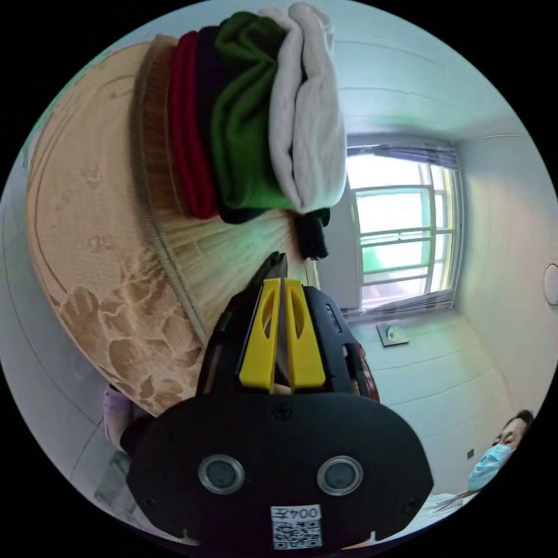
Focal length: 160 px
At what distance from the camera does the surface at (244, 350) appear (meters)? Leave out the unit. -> 0.07
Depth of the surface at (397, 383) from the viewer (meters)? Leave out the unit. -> 1.74
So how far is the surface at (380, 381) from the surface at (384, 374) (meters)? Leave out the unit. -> 0.13
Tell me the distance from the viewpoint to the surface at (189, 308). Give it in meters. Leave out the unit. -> 0.16
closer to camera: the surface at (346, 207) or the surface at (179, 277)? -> surface at (179, 277)
